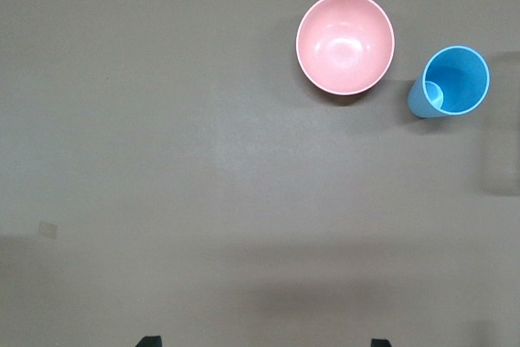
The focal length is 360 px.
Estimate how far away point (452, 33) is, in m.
0.531
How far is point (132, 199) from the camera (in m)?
0.563
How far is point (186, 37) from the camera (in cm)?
53.6
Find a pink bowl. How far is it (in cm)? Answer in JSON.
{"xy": [344, 35], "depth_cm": 51.9}
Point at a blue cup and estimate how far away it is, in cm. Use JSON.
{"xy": [451, 85], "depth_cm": 50.9}
